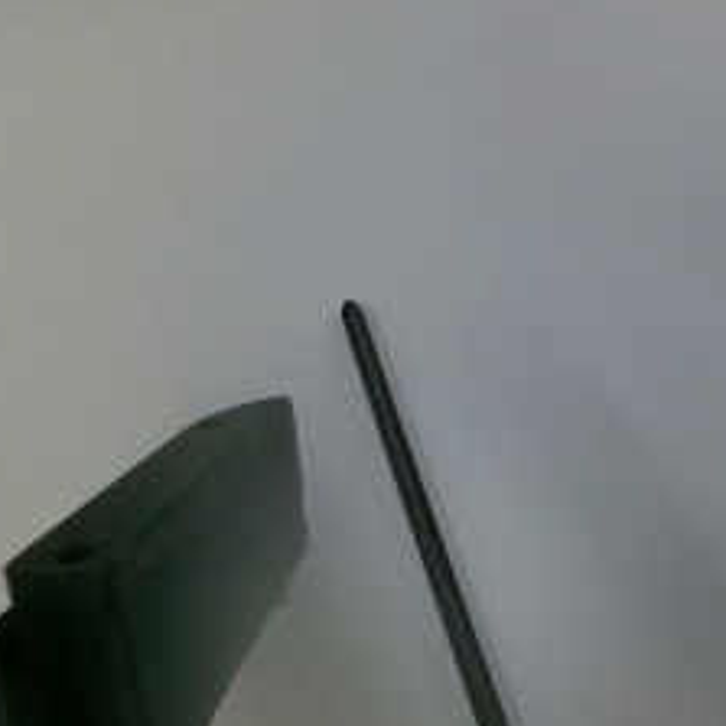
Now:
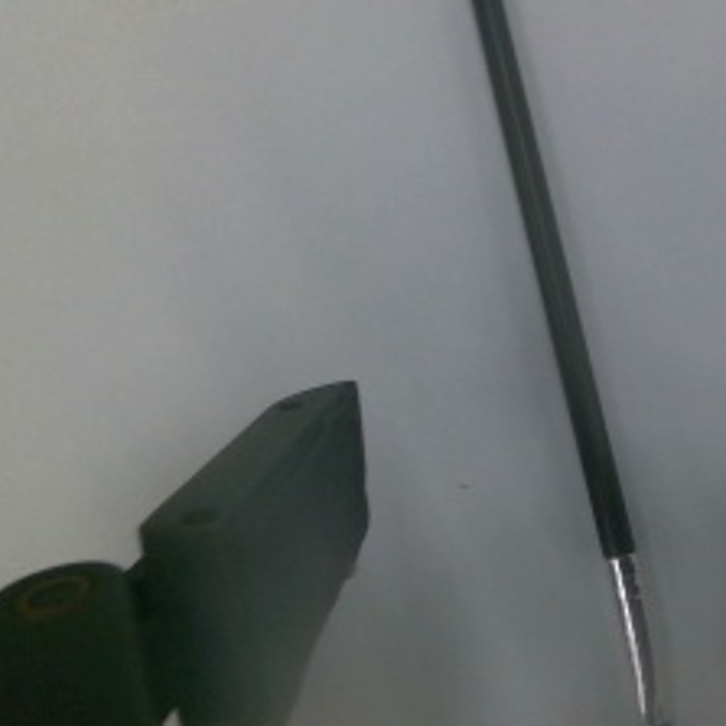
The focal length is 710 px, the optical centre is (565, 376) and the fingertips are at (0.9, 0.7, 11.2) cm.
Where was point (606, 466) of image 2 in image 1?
[472, 653]
